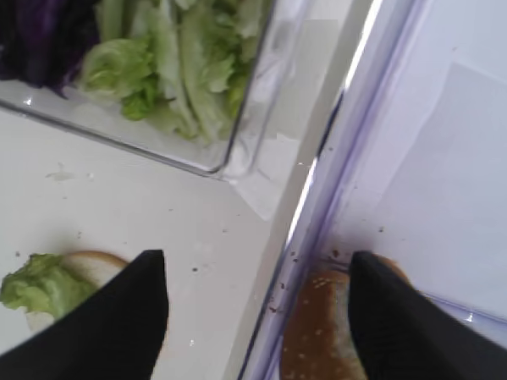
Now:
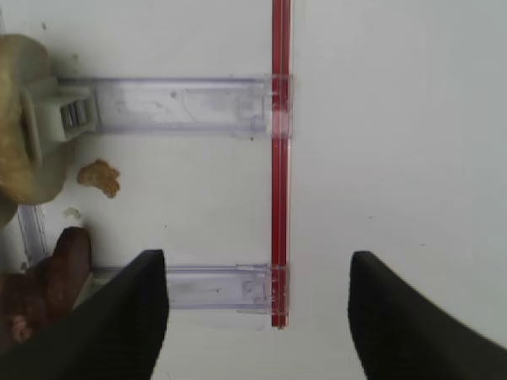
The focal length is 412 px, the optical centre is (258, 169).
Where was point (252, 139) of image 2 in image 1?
out of view
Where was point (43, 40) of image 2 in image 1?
[373, 243]
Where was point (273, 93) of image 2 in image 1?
out of view
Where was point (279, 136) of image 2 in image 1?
out of view
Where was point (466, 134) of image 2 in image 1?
out of view
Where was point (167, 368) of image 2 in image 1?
out of view
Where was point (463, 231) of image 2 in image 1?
out of view
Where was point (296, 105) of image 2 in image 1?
out of view
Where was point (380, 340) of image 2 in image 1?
on the gripper
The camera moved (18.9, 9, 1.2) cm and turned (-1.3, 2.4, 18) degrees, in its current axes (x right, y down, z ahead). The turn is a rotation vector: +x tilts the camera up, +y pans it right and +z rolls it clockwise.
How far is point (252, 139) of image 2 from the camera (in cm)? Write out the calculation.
In image 1: out of view, so can't triangulate
Depth ≈ 25.5 cm
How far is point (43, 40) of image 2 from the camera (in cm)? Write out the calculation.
In image 1: (373, 243)
Lens distortion: small
With the camera's turn undone = (373, 243) rotated by (1.3, -2.4, -18) degrees = (370, 197)
Parallax in x = 370 - 43 = 327 px
Pixels from centre = 370 - 258 = 112 px
Depth = (focal length × move right - pixels from centre × move ahead) / parallax = (412 × 18.9 - 112 × 1.2) / 327 = (7786.8 - 134.4) / 327 = 7652.4 / 327 = 23.4 cm
